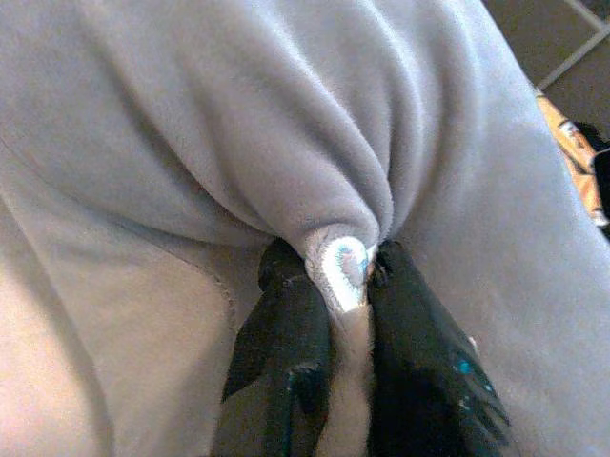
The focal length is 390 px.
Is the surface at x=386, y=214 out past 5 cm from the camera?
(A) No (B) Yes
B

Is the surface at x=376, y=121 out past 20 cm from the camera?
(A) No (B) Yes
A

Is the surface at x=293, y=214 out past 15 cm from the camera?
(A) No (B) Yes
A

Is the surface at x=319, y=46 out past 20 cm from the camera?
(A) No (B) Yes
A

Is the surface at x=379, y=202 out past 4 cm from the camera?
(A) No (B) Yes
B

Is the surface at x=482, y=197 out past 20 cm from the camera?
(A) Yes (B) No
B

